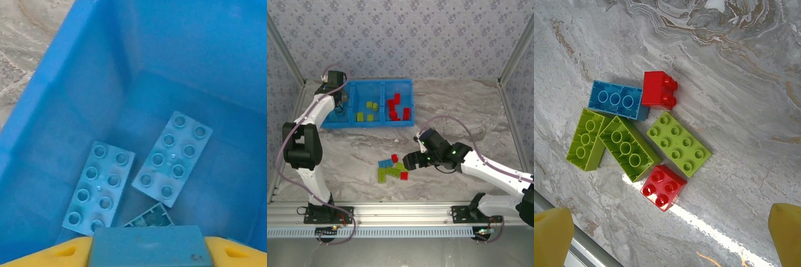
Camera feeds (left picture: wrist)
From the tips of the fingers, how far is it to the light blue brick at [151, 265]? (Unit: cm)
2.2 cm.
